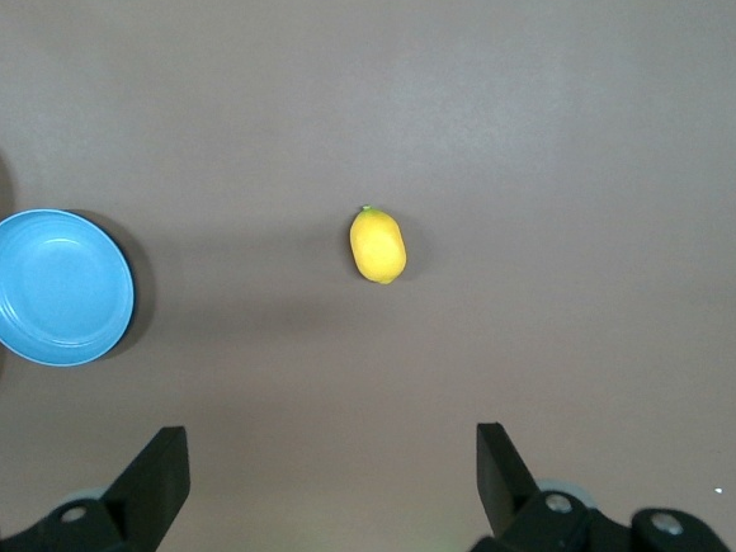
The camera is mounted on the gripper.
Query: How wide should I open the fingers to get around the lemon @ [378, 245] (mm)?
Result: Around 59 millimetres, I'd say.
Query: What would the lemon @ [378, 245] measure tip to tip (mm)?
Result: Around 92 millimetres long.
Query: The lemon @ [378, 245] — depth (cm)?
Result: It's about 54.4 centimetres away.
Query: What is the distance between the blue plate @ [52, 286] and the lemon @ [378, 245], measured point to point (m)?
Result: Around 0.421 metres, point to point.
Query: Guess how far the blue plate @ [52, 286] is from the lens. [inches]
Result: Somewhere near 24.3 inches.
